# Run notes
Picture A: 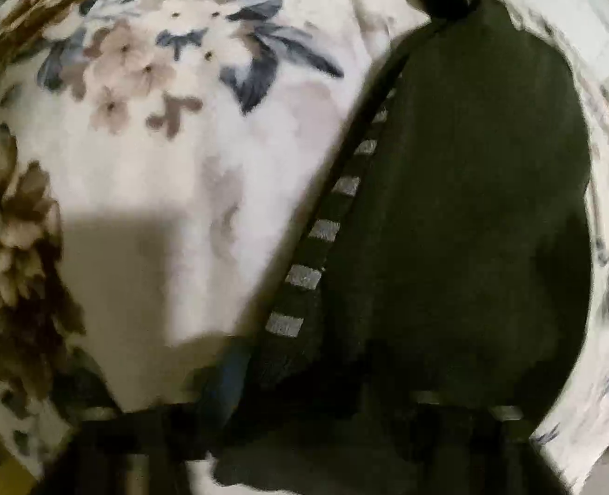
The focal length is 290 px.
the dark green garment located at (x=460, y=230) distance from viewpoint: 11.8 centimetres
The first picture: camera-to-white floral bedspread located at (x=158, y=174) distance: 10.2 centimetres
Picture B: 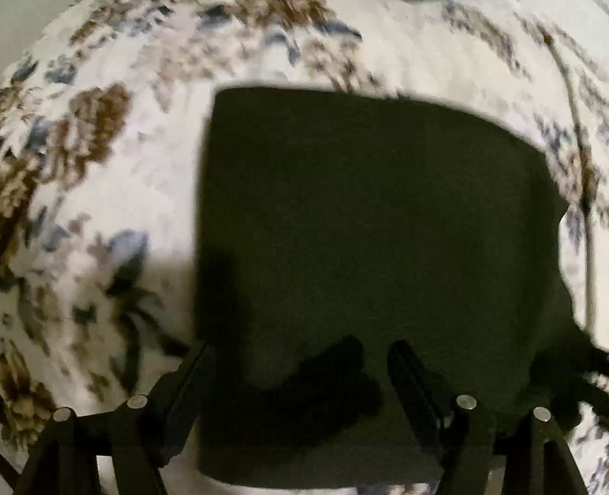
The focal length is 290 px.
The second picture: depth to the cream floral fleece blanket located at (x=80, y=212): 16.0 centimetres
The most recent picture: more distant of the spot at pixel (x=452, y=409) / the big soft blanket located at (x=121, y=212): The big soft blanket located at (x=121, y=212)
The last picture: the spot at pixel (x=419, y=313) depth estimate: 14.2 centimetres
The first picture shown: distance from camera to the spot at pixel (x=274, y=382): 10.2 centimetres
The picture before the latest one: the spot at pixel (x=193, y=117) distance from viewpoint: 10.4 centimetres
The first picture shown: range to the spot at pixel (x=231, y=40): 11.1 centimetres
